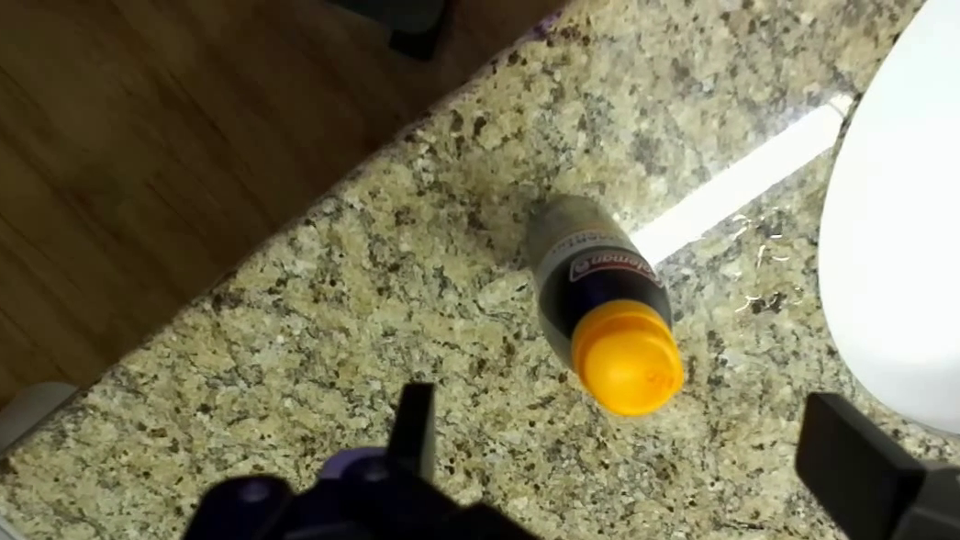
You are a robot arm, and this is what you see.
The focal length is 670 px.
If the white strip and the yellow lid traded places, would the yellow lid end up to the left or right of the white strip?
Right
If this scene were split into depth-ordered layers for compositing, would the layer for the yellow lid sit below the layer for the white strip?
No
If something struck the yellow lid on its right as seen in the photo, would the yellow lid move toward the middle or the edge of the frame?
The middle
If the gripper ignored the item closer to the image's top edge, which of the white strip or the yellow lid would it pick?
The yellow lid
